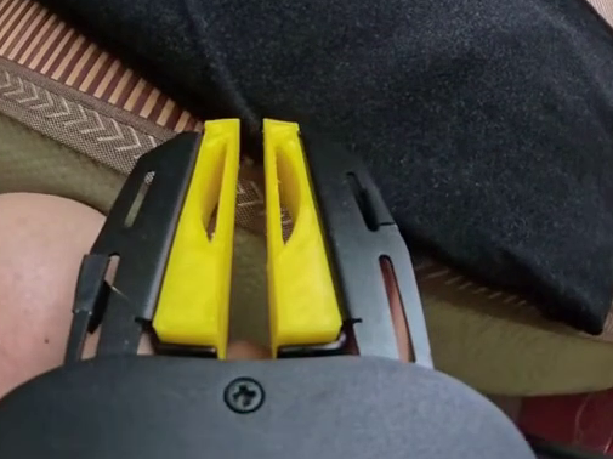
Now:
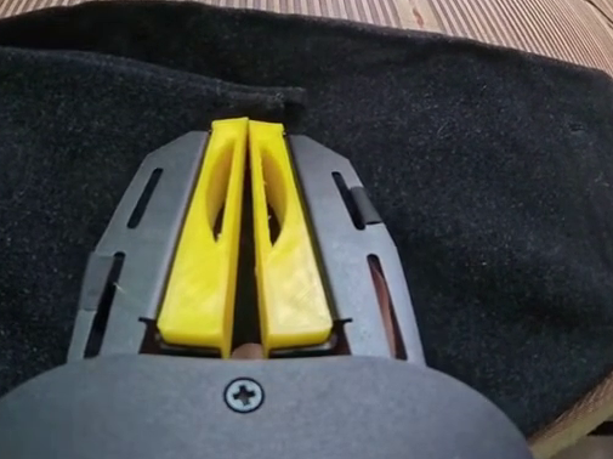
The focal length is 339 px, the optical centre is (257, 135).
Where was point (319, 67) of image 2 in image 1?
out of view
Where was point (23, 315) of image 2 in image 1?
out of view
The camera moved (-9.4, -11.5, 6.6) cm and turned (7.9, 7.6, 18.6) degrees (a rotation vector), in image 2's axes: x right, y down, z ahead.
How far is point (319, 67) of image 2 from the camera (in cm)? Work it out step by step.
Same point in image 1: out of view, so can't triangulate
Depth: about 22.4 cm
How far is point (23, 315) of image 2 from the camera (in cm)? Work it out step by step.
Same point in image 1: out of view, so can't triangulate
Depth: about 13.1 cm
